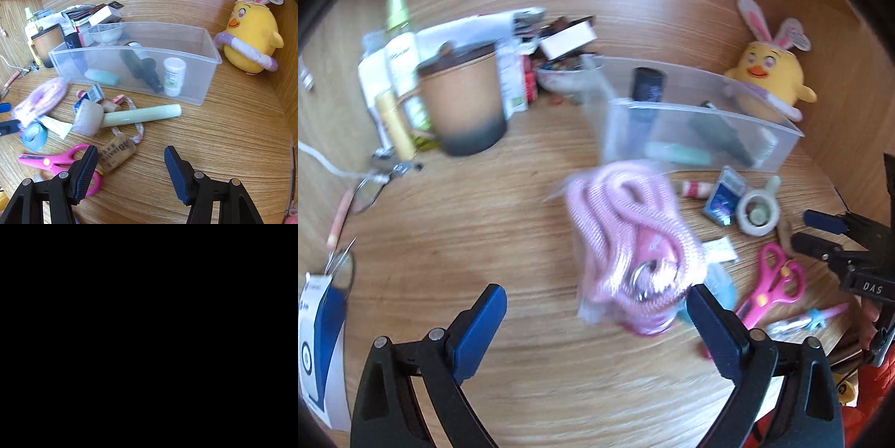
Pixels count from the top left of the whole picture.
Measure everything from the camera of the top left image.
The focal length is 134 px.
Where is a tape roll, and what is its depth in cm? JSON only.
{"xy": [40, 137], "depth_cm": 15.2}
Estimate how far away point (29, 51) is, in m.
0.38
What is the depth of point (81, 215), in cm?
9.8
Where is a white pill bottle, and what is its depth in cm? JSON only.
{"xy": [174, 75], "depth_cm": 14.9}
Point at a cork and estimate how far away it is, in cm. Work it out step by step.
Location: (116, 153)
Endpoints: (99, 164), (131, 140)
Apparent size = √((131 − 99)² + (164 − 140)²) = 40 px
Physical size ≈ 3.9 cm
Depth = focal length × physical size / apparent size = 134 × 3.9 / 40 = 13.1 cm
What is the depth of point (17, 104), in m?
0.24
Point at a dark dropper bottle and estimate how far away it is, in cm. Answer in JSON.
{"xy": [142, 64], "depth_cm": 15.5}
